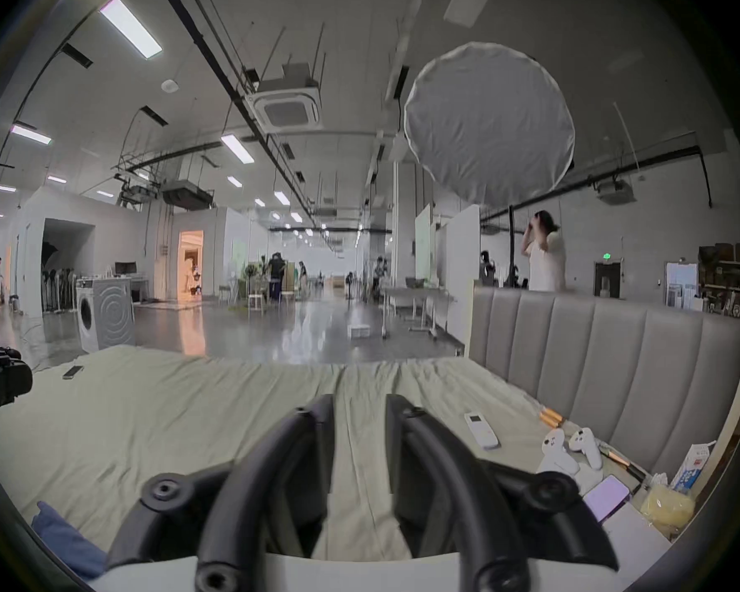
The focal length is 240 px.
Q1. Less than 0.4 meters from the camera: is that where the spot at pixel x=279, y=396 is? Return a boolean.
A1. false

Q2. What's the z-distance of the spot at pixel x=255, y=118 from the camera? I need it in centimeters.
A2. 325.1 centimeters.

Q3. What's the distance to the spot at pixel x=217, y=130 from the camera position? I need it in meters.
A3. About 4.045 meters.

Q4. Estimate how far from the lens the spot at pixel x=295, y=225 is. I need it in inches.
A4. That's 296.9 inches.

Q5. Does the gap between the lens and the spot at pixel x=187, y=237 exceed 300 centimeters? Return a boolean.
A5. true

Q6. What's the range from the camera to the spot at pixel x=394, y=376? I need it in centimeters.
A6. Depth: 86.9 centimeters.

